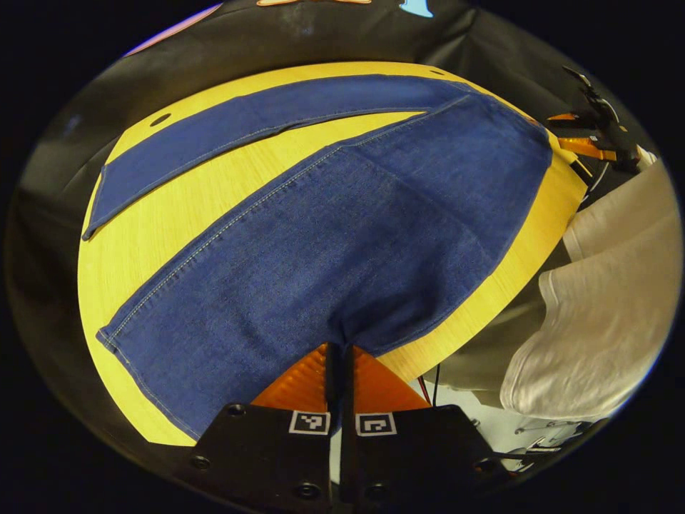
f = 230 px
Taking depth into account, what's the distance between the spot at pixel column 312, row 215 and the spot at pixel column 511, row 163?
[1] 16.5 in [2] 11.3 in
[2] 11.3 in
The spot at pixel column 165, row 308 to the yellow wooden table at pixel column 173, row 214, how far?
[1] 1.8 in [2] 0.8 in [3] 3.9 in
[3] 3.9 in
Depth to the spot at pixel column 264, row 150, please.
[1] 8.1 in [2] 11.5 in
[1] 8.1 in
Estimate, in the real 3D scene, the distance from the spot at pixel column 520, row 196 to the spot at pixel column 183, row 163.
[1] 7.5 in [2] 15.6 in
[2] 15.6 in
How long would a straight line from the spot at pixel column 359, row 236 to the spot at pixel column 264, row 150 be?
[1] 4.2 in [2] 5.9 in
[2] 5.9 in
depth check: the spot at pixel column 511, row 163 beyond the spot at pixel column 359, row 236?
[1] Yes [2] No
[1] Yes
